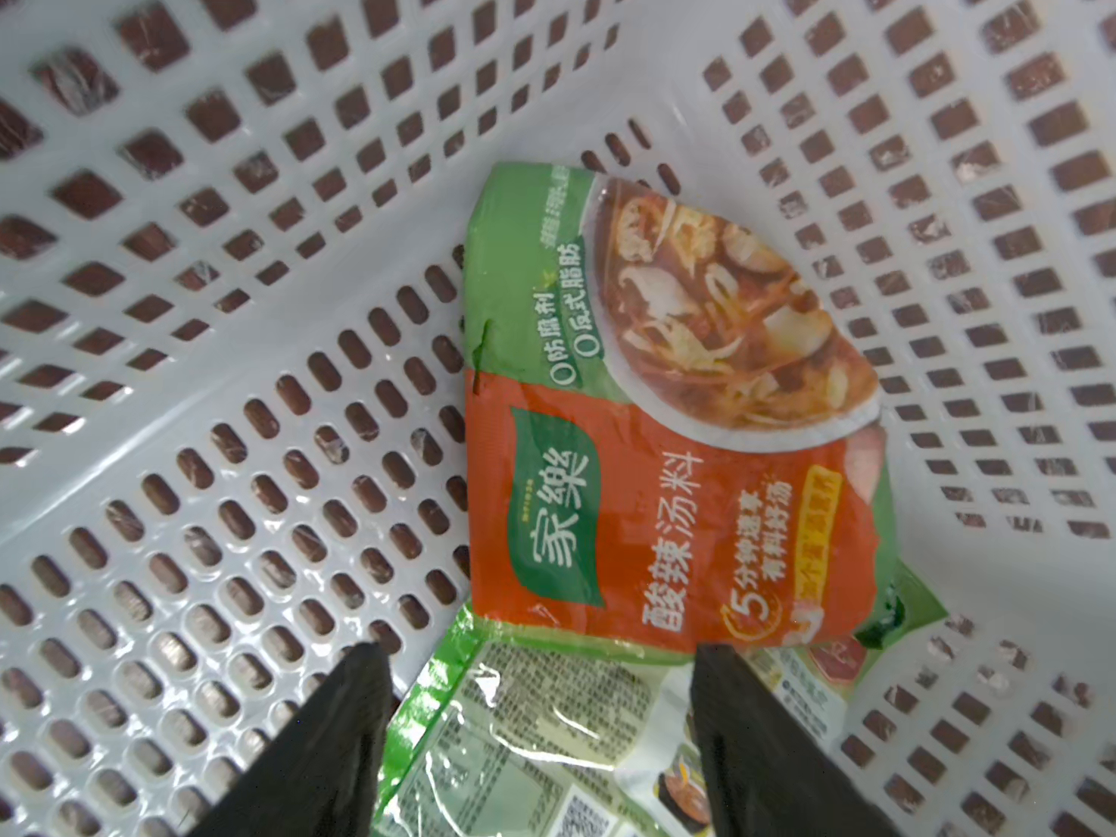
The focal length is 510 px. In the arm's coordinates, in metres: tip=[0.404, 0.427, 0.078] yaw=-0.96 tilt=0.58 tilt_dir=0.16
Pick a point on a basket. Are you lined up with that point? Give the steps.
Basket: at (165, 142)
Spot straight below the gripper: (500, 597)
Error right in the image ≈ -0.061 m
Error up in the image ≈ 0.082 m
Image right, in the arm's axes = (cos(yaw), sin(yaw)) = (cos(-0.96), sin(-0.96)) = (0.574, -0.819)
Image up, in the arm's axes = (-sin(yaw), cos(yaw)) = (0.819, 0.574)
Move = error right × image right + error up × image up = -0.061 × (0.574, -0.819) + 0.082 × (0.819, 0.574) = (0.032, 0.097) m
Goal = tip + move = (0.404, 0.427) + (0.032, 0.097) = (0.436, 0.524) m
Distance to move = √(0.032² + 0.097²) = 0.102 m
Lined up (within 0.02 m)? 0.102 ≥ 0.02, so no
